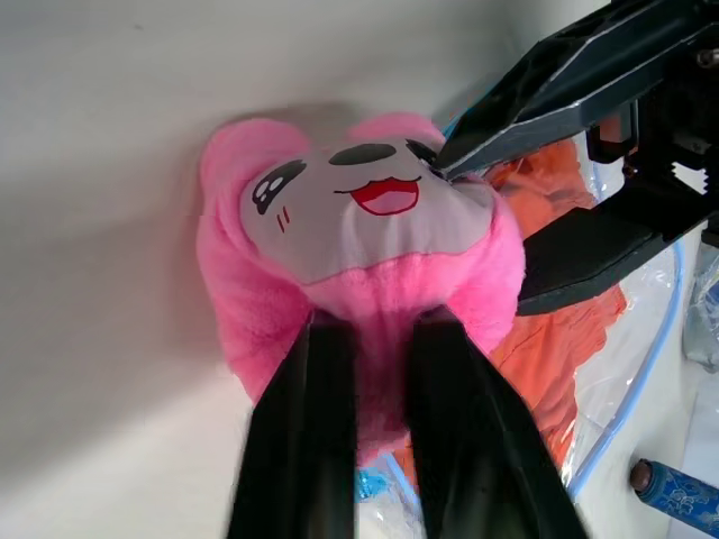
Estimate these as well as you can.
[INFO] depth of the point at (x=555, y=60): 3 inches
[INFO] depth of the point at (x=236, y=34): 6 inches
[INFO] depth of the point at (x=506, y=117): 3 inches
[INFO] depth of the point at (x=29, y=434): 4 inches
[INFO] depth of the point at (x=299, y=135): 5 inches
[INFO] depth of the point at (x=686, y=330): 23 inches
